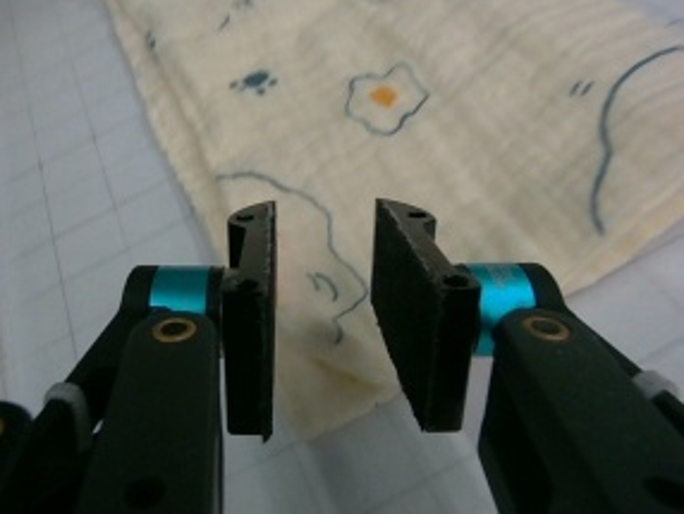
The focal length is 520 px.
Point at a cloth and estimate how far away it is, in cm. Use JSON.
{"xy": [422, 75], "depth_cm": 17.8}
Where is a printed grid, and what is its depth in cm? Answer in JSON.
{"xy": [84, 209], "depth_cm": 18.3}
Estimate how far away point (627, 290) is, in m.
0.12
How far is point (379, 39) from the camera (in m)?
0.19
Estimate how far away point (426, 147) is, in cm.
16.0
